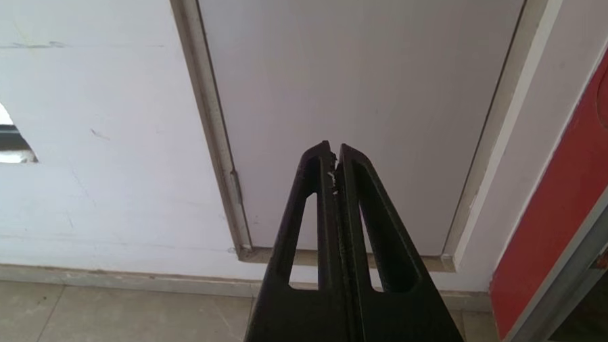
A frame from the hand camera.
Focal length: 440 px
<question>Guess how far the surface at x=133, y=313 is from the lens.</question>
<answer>1.278 meters</answer>
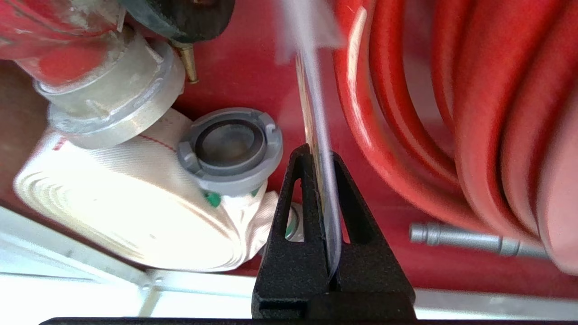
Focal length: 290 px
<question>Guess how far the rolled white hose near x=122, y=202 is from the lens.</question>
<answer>0.302 meters</answer>
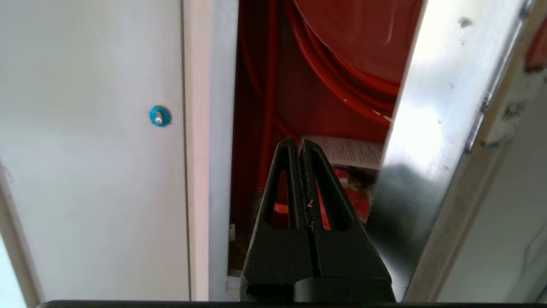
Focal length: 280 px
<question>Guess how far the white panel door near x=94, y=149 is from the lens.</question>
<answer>0.716 meters</answer>
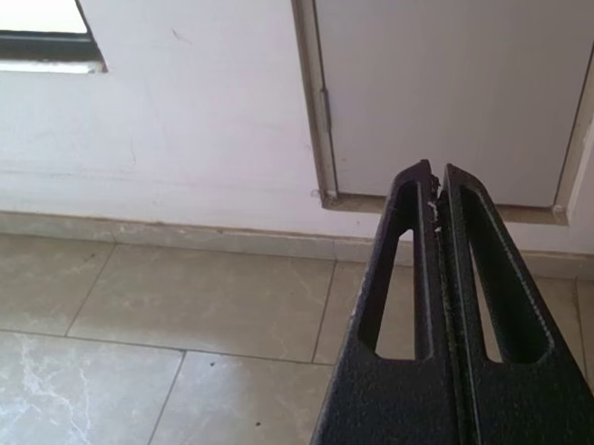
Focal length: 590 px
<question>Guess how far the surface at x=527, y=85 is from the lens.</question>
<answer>1.070 meters</answer>
